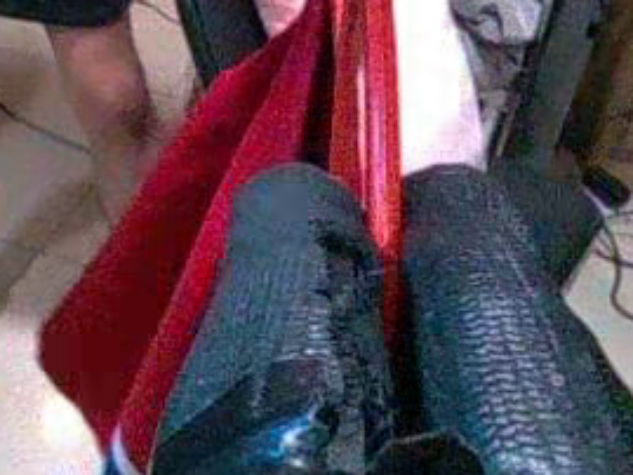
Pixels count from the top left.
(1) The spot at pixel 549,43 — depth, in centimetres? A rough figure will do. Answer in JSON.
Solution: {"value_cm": 139}
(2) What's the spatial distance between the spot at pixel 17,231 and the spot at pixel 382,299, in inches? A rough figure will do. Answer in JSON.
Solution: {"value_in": 52}
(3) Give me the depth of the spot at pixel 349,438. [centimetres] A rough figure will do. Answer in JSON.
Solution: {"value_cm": 6}
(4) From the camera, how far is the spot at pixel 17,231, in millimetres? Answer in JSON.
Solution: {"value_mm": 1322}
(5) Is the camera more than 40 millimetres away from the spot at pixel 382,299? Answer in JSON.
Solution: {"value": true}
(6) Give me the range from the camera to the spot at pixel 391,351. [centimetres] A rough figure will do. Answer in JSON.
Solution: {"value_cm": 8}
